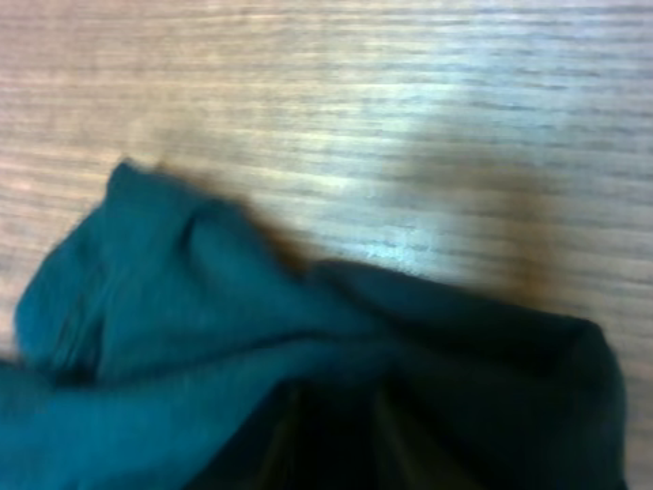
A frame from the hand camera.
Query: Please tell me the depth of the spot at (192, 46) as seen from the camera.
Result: ~11.2 cm
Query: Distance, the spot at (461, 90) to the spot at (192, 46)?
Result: ~6.8 cm
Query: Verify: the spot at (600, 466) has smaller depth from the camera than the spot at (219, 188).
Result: yes
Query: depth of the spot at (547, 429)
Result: ~8.5 cm
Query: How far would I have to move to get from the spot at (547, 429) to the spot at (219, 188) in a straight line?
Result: ~9.1 cm
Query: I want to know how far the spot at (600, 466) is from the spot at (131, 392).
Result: ~10.4 cm
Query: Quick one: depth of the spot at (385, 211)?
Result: ~10.0 cm
